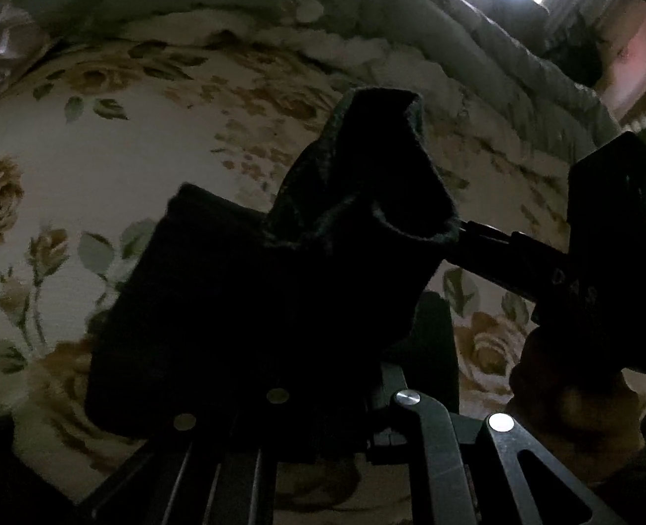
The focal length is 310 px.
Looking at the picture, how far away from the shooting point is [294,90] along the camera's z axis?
0.439 m

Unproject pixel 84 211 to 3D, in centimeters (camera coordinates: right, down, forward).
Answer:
(-23.8, -4.9, 23.2)

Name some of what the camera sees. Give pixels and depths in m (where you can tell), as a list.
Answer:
- pants (363,184)
- floral bedsheet (101,164): 0.263 m

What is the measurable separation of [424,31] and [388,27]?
0.076 m

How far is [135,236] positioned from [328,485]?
26.5cm

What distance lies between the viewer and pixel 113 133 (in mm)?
289

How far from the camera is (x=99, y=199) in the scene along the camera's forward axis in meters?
0.244

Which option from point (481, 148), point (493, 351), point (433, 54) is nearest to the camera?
point (493, 351)

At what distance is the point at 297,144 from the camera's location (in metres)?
0.370

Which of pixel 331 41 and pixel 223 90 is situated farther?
pixel 331 41

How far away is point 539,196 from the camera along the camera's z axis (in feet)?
1.857

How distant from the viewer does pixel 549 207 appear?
55.5 centimetres

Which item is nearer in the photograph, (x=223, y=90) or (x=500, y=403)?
(x=500, y=403)

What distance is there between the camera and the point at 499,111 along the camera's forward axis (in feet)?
1.755

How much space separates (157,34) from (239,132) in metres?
0.350

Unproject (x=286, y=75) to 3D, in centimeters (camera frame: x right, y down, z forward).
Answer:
(-6.9, -32.5, 46.1)

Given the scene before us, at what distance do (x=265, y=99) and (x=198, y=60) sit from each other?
17.4 cm

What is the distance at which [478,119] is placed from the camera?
0.546 metres
